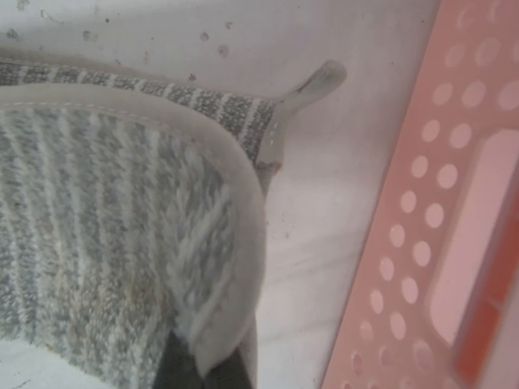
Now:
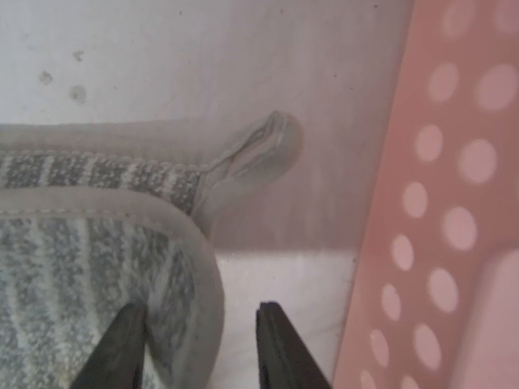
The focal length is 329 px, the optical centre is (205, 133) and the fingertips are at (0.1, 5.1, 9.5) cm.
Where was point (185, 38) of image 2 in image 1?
[298, 23]
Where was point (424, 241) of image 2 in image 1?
[435, 153]
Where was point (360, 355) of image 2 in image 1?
[381, 247]
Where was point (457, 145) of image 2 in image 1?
[461, 89]
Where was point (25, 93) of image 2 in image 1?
[189, 45]
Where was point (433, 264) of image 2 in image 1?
[441, 164]
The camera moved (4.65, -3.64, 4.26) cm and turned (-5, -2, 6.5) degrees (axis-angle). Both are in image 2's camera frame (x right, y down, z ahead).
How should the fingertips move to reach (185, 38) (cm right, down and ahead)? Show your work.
In image 1: (298, 23)
Lens distortion: small
With the camera's turn undone = (298, 23) rotated by (5, 2, -6.5) degrees = (299, -22)
Disparity in x = 299 - 185 = 114 px
Pixels from centre = 299 - 205 = 94 px
Depth = (focal length * move right - pixels from centre * move ahead) / disparity = (329 * 4.65 - 94 * 4.26) / 114 = (1529.85 - 400.44) / 114 = 1129.41 / 114 = 9.9 cm
Right of the camera ≈ -0.6 cm
Down from the camera ≈ -2.7 cm
Offset = (right, down, depth) - fingertips = (-0.6, -2.7, 9.9) - (0.1, 5.1, 9.5) = (-0.7, -7.8, 0.4) cm
Between the fingers? no
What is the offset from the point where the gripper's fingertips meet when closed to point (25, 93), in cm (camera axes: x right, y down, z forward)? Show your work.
In image 1: (189, 45)
Lens distortion: small
With the camera's turn undone = (189, 45) rotated by (5, 2, -6.5) degrees = (188, 15)
Disparity in x = 188 - 25 = 163 px
Pixels from centre = 188 - 205 = -17 px
Depth = (focal length * move right - pixels from centre * move ahead) / disparity = (329 * 4.65 - (-17) * 4.26) / 163 = (1529.85 - (-72.42)) / 163 = 1602.27 / 163 = 9.8 cm
Right of the camera = (x - centre x) * depth / focal length = (25 - 205) * 9.8 / 329 = -5.4 cm
Down from the camera = (y - centre y) * depth / focal length = (93 - 133) * 9.8 / 329 = -1.2 cm
Offset = (right, down, depth) - fingertips = (-5.4, -1.2, 9.8) - (0.1, 5.1, 9.5) = (-5.5, -6.3, 0.3) cm
Between the fingers? no
